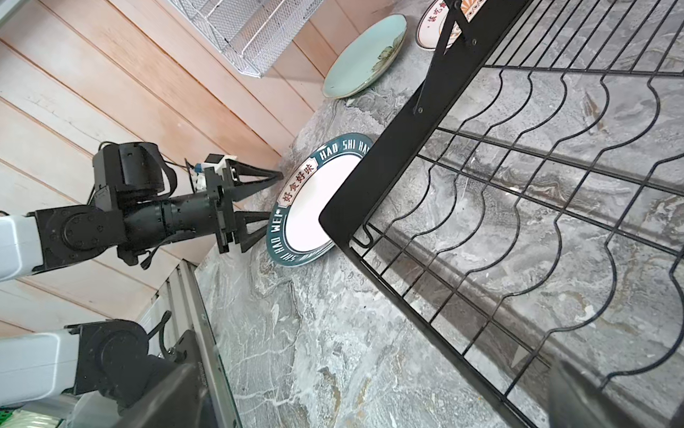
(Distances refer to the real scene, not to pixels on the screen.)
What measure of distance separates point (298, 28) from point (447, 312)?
1.670 ft

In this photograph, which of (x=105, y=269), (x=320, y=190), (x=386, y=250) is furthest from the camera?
(x=105, y=269)

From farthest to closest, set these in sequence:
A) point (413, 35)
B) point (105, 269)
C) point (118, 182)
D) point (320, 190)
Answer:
point (105, 269), point (413, 35), point (320, 190), point (118, 182)

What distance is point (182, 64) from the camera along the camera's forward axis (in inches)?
25.46

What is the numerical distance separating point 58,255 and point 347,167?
13.24 inches

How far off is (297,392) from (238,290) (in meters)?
0.21

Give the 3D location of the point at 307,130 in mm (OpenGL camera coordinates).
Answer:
(-65, 153, -688)

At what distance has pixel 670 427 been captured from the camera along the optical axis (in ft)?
0.59

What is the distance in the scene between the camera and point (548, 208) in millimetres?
279

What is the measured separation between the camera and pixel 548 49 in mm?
354

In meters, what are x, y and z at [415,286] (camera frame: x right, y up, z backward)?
(0.069, -0.062, -0.334)

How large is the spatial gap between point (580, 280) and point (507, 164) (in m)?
0.12

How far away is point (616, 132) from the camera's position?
10.56 inches

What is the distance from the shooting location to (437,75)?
0.37 meters

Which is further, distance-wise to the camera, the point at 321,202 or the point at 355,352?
the point at 321,202

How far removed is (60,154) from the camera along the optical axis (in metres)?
0.61

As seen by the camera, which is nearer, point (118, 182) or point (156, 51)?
point (118, 182)

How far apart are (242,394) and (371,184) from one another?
0.26m

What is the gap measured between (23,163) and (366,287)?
58.5 centimetres

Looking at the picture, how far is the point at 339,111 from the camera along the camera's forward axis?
0.64m

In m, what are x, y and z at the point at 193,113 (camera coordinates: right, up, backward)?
(-0.274, 0.178, -0.681)

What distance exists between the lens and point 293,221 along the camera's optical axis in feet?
1.78

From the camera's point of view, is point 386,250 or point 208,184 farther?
point 208,184
